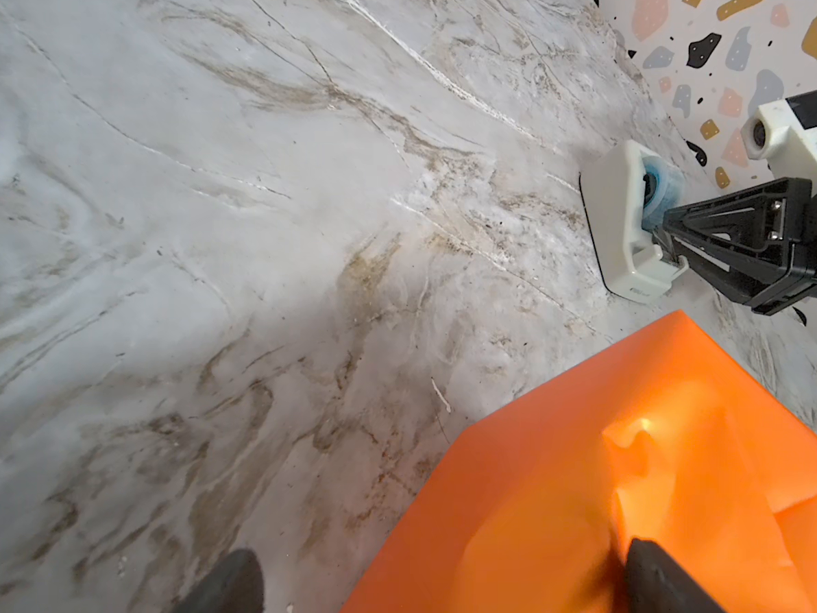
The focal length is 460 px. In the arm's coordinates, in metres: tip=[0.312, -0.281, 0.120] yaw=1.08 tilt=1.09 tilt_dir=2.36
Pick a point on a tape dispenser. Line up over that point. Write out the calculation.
Tape dispenser: pixel (623, 221)
Spot straight below the gripper: (308, 587)
Offset right in the image ≈ 0.198 m
Offset up in the image ≈ 0.230 m
Image right, in the arm's axes = (cos(yaw), sin(yaw)) = (cos(1.08), sin(1.08)) = (0.471, 0.882)
Image up, in the arm's axes = (-sin(yaw), cos(yaw)) = (-0.882, 0.471)
Move = offset right × image right + offset up × image up = 0.198 × (0.471, 0.882) + 0.230 × (-0.882, 0.471) = (-0.110, 0.283) m
Goal = tip + move = (0.312, -0.281) + (-0.110, 0.283) = (0.202, 0.002) m
Length of the move = √((-0.110)² + 0.283²) = 0.304 m
Lined up already (within 0.02 m)? 0.304 ≥ 0.02, so no
